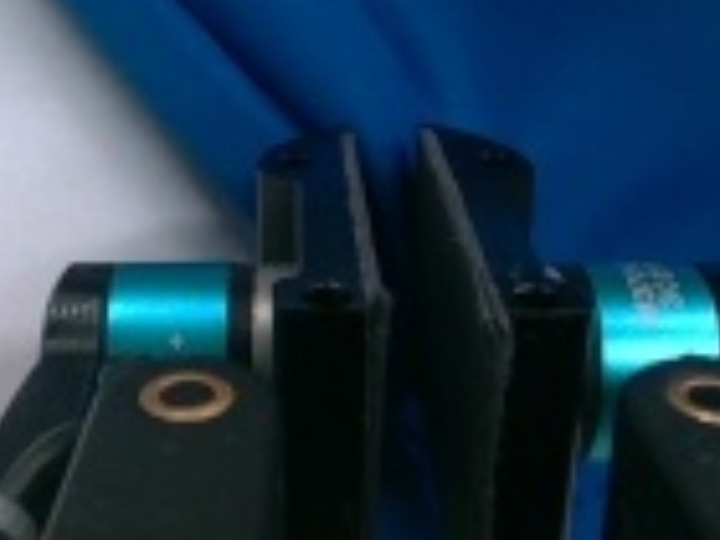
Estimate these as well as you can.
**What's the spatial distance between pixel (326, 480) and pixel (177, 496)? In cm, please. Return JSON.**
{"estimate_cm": 2.2}

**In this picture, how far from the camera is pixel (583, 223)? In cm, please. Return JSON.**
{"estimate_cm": 12.5}

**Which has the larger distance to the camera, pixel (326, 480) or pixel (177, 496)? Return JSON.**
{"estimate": "pixel (326, 480)"}

